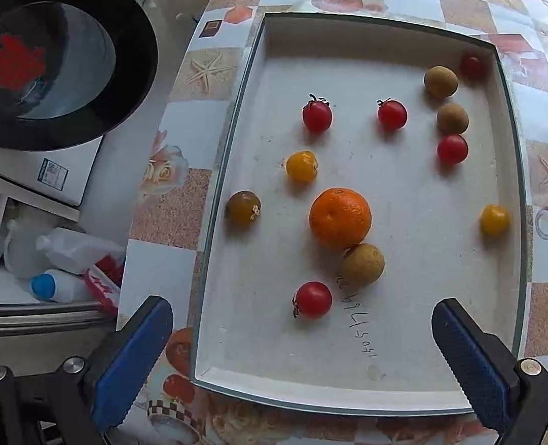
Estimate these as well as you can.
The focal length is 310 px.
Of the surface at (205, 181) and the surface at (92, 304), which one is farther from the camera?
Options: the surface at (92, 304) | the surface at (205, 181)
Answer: the surface at (92, 304)
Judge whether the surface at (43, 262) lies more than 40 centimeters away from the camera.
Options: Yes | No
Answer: Yes
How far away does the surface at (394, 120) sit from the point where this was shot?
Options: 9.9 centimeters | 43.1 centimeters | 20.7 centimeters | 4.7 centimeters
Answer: 20.7 centimeters
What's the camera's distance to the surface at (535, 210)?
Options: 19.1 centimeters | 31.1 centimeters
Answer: 19.1 centimeters
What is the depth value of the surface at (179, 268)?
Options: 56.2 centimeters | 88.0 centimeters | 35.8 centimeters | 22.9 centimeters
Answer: 22.9 centimeters
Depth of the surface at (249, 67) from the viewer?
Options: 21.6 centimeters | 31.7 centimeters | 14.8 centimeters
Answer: 21.6 centimeters
